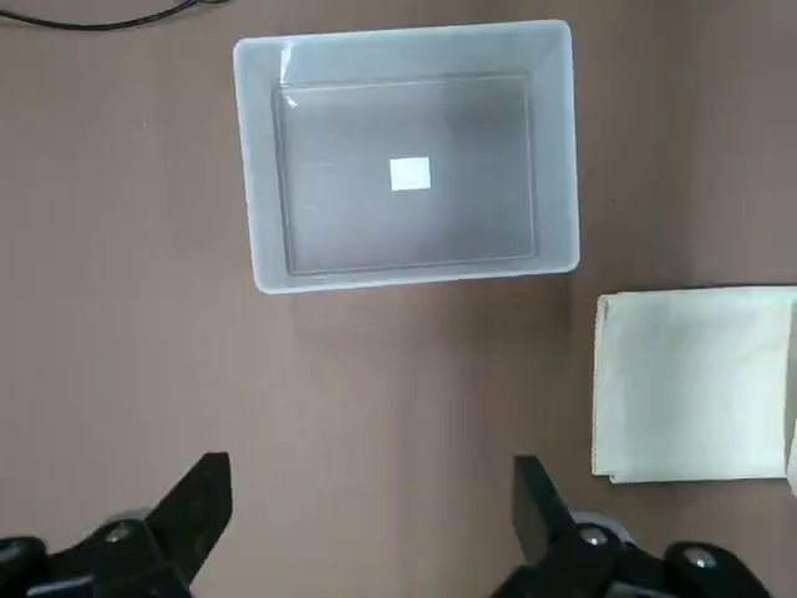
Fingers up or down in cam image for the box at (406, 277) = up
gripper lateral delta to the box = right by 0.8 cm
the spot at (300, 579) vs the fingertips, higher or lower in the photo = lower
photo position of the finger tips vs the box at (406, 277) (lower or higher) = lower
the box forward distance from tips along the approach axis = 34.2 cm
